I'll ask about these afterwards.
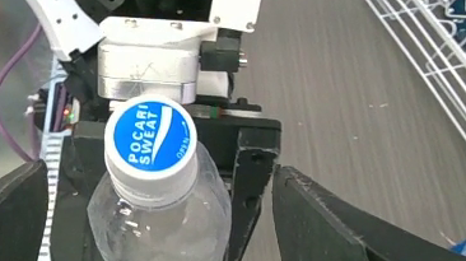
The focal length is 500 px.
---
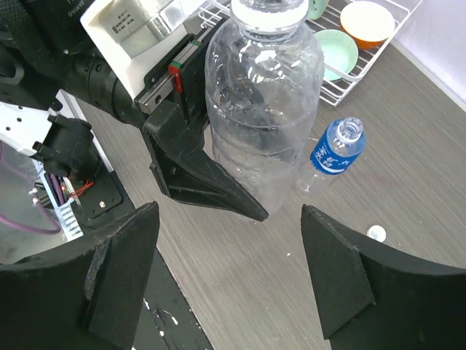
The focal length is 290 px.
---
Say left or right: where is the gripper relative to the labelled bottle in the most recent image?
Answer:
Left
